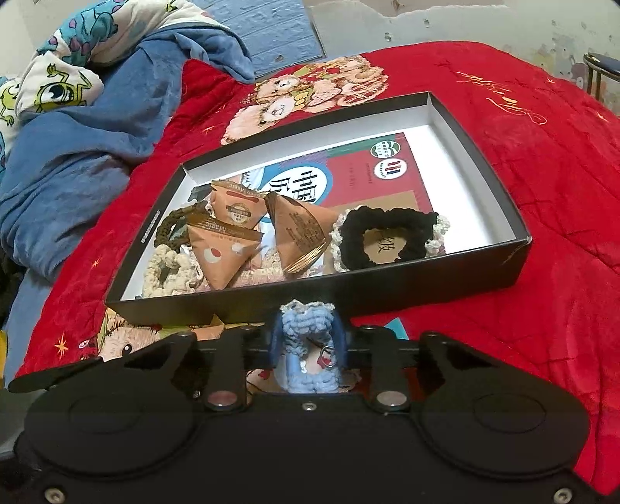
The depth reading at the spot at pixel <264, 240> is 24.1 centimetres.
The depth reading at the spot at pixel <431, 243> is 15.0 centimetres.
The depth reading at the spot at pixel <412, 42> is 74.8 centimetres.
